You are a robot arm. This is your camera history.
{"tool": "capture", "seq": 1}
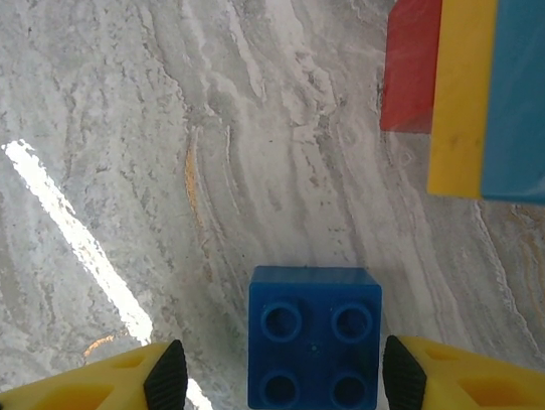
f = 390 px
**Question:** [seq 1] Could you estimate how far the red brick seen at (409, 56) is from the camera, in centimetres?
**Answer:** About 8.6 centimetres.

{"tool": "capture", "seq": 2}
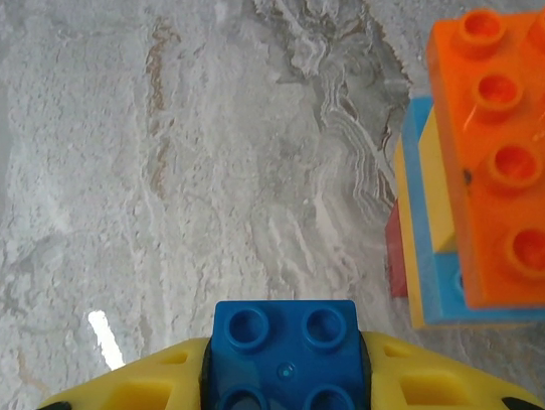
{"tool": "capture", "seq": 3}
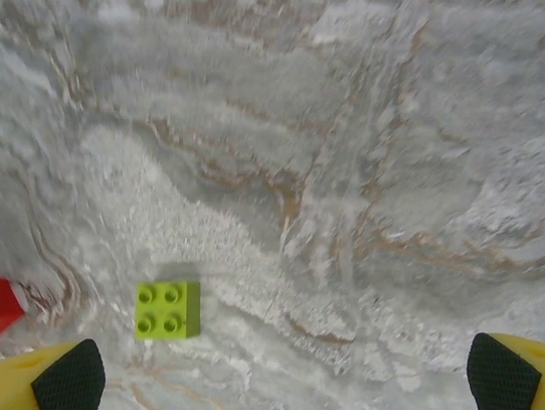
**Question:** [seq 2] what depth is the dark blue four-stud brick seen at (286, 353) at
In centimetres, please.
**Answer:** About 8.0 centimetres.

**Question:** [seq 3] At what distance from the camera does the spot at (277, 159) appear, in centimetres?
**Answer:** About 24.7 centimetres.

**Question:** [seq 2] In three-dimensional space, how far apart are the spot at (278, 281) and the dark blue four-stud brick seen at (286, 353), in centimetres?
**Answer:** About 9.9 centimetres.

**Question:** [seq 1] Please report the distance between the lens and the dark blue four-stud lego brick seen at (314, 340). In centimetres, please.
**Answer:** About 9.2 centimetres.

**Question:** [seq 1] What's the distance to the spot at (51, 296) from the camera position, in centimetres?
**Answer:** About 11.3 centimetres.

